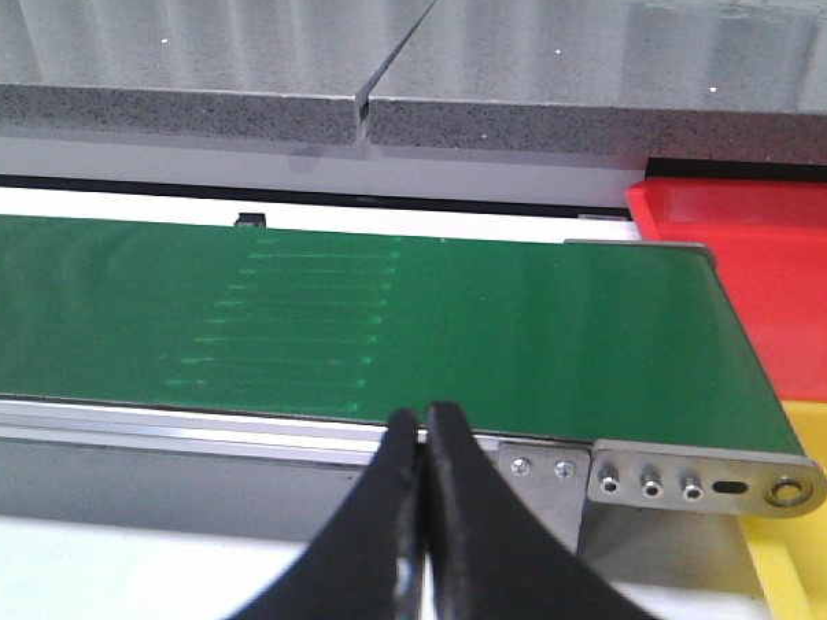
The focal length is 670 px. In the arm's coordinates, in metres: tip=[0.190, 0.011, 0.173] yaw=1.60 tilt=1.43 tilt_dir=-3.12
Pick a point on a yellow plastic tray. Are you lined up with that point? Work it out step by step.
Yellow plastic tray: pixel (808, 557)
Going straight down, the gripper lands: below the image
Error right in the image ≈ 0.163 m
Error up in the image ≈ 0.108 m
Image right, in the arm's axes = (cos(yaw), sin(yaw)) = (cos(1.60), sin(1.60)) = (-0.029, 1.000)
Image up, in the arm's axes = (-sin(yaw), cos(yaw)) = (-1.000, -0.029)
Move = error right · image right + error up · image up = 0.163 · (-0.029, 1.000) + 0.108 · (-1.000, -0.029) = (-0.113, 0.160) m
New position = tip + move = (0.190, 0.011) + (-0.113, 0.160) = (0.077, 0.171) m
Length of the move = √((-0.113)² + 0.160²) = 0.196 m
Lined up (within 0.02 m)? 0.196 ≥ 0.02, so no
